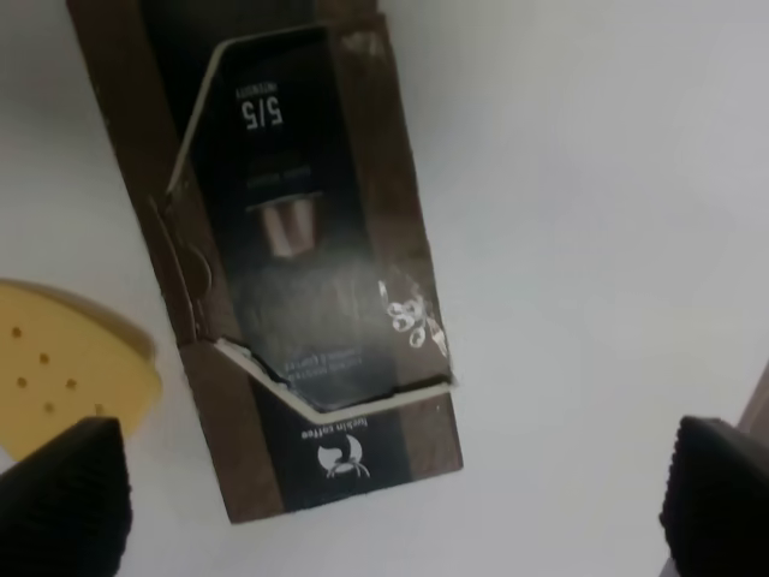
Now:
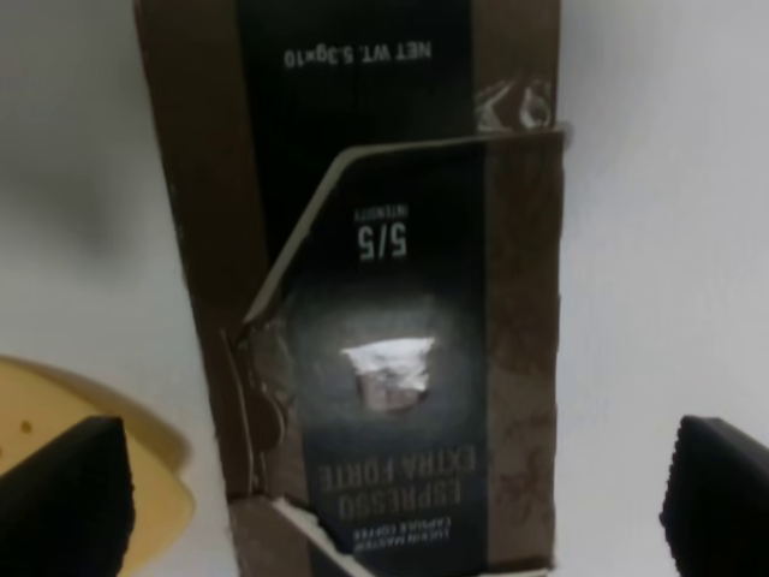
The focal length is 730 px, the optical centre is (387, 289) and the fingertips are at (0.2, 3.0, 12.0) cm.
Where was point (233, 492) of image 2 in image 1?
[182, 340]
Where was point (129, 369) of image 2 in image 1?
[96, 277]
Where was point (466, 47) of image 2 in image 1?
out of view
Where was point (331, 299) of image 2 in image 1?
[231, 165]
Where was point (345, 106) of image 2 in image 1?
[214, 8]
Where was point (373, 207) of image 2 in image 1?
[249, 85]
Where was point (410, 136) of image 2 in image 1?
[266, 27]
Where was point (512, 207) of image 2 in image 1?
[356, 77]
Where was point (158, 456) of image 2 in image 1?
[128, 345]
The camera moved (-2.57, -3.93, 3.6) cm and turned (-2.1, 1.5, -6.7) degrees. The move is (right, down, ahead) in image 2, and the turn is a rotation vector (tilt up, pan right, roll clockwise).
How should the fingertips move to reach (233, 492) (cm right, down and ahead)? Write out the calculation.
Match in image 1: (182, 340)
Lens distortion: small
Without the rotation = (182, 340) rotated by (2.1, -1.5, 6.7) degrees = (159, 288)
Disparity in y = 288 - 492 = -204 px
Pixels from centre = 288 - 289 = -1 px
Depth = (focal length * move down - pixels from centre * move ahead) / disparity = (730 * (-3.93) - (-1) * 3.6) / (-204) = (-2868.9 - (-3.6)) / (-204) = -2865.3 / (-204) = 14.0 cm
Right of the camera = (x - centre x) * depth / focal length = (233 - 387) * 14.0 / 730 = -3.0 cm
Down from the camera = (y - centre y) * depth / focal length = (492 - 289) * 14.0 / 730 = 3.9 cm
Offset = (right, down, depth) - fingertips = (-3.0, 3.9, 14.0) - (0.2, 3.0, 12.0) = (-3.2, 0.9, 2.0) cm
Would closing now pinch that exact spot? no
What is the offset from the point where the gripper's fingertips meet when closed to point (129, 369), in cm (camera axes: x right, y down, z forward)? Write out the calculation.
Match in image 1: (96, 277)
Lens distortion: small
Without the rotation = (96, 277) rotated by (2.1, -1.5, 6.7) degrees = (78, 215)
Disparity in y = 215 - 369 = -154 px
Pixels from centre = 215 - 289 = -74 px
Depth = (focal length * move down - pixels from centre * move ahead) / disparity = (730 * (-3.93) - (-74) * 3.6) / (-154) = (-2868.9 - (-266.4)) / (-154) = -2602.5 / (-154) = 16.9 cm
Right of the camera = (x - centre x) * depth / focal length = (129 - 387) * 16.9 / 730 = -6.0 cm
Down from the camera = (y - centre y) * depth / focal length = (369 - 289) * 16.9 / 730 = 1.9 cm
Offset = (right, down, depth) - fingertips = (-6.0, 1.9, 16.9) - (0.2, 3.0, 12.0) = (-6.2, -1.1, 4.9) cm
Would closing now pinch that exact spot? no
